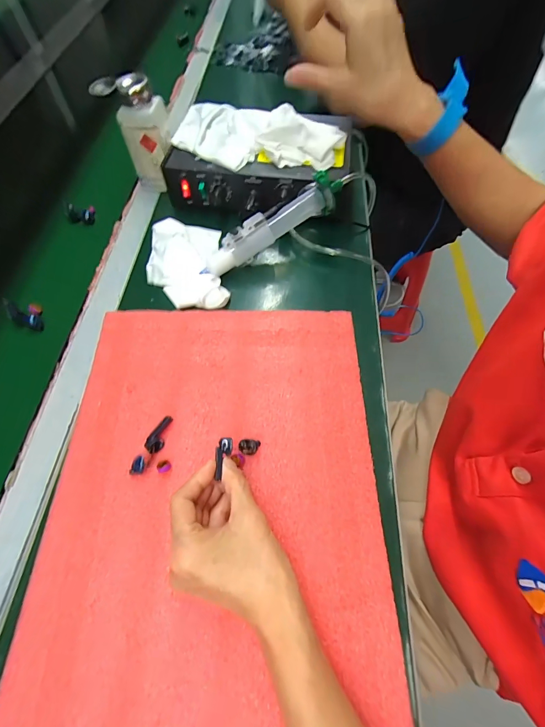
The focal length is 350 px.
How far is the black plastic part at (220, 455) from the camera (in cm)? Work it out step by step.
Edge pixels: (226, 437), (217, 481)
Physical size ≈ 3.6 cm
Apparent size = √((226 - 217)² + (481 - 437)²) = 45 px
Distance = focal length × physical size / apparent size = 350 × 3.6 / 45 = 28.0 cm
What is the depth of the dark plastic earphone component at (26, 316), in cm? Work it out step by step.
Edge pixels: (3, 299), (43, 330)
Physical size ≈ 5.5 cm
Apparent size = √((43 - 3)² + (330 - 299)²) = 51 px
Distance = focal length × physical size / apparent size = 350 × 5.5 / 51 = 37.7 cm
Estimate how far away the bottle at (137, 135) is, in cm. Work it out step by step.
Edge pixels: (99, 78), (164, 191)
Physical size ≈ 17.2 cm
Apparent size = √((164 - 99)² + (191 - 78)²) = 130 px
Distance = focal length × physical size / apparent size = 350 × 17.2 / 130 = 46.3 cm
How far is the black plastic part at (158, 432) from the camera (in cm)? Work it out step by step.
Edge pixels: (166, 416), (152, 454)
Physical size ≈ 3.6 cm
Apparent size = √((166 - 152)² + (454 - 416)²) = 40 px
Distance = focal length × physical size / apparent size = 350 × 3.6 / 40 = 31.5 cm
